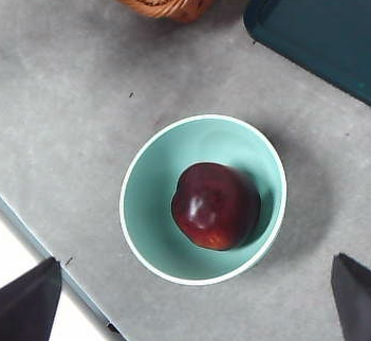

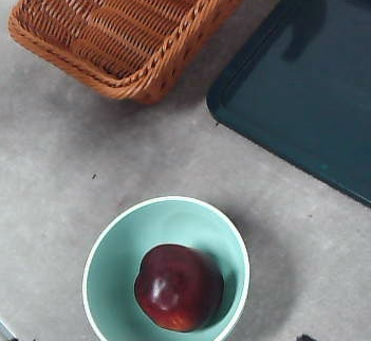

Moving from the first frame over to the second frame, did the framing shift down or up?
Up.
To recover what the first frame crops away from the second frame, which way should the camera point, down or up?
Up.
